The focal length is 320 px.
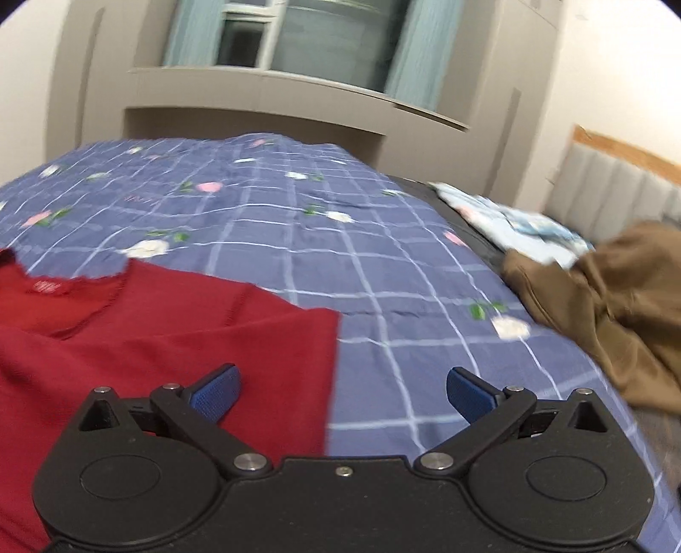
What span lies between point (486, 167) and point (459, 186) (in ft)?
0.738

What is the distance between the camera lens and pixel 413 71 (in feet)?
5.517

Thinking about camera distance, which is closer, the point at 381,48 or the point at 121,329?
the point at 121,329

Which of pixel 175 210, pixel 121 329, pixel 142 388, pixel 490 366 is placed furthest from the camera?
pixel 175 210

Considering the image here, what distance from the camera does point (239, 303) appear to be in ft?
0.658

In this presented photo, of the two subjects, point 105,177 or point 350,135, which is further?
point 350,135

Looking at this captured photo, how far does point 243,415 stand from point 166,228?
284mm

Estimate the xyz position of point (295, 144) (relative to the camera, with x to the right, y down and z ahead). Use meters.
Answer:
(-0.159, -0.469, 0.914)

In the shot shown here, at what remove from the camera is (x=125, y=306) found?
0.183 meters

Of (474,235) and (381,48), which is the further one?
(381,48)

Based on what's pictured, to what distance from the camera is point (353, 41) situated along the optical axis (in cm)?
175.3

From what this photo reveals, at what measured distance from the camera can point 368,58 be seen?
6.075 ft

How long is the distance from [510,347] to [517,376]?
36 mm

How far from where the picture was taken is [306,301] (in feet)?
0.785

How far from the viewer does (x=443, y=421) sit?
165 mm

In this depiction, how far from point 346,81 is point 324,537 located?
2.445 meters

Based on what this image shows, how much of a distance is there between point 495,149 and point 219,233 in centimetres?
187.7

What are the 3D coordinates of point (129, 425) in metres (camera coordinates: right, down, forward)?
(-0.054, 0.033, 0.061)

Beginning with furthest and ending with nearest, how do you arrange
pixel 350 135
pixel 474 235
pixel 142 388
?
1. pixel 350 135
2. pixel 474 235
3. pixel 142 388

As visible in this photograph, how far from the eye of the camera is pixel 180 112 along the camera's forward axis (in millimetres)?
1278

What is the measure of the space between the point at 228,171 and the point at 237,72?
3.323ft

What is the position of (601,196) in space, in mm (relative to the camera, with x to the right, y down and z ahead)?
(1127, -431, 1014)

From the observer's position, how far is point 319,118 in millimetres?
1381
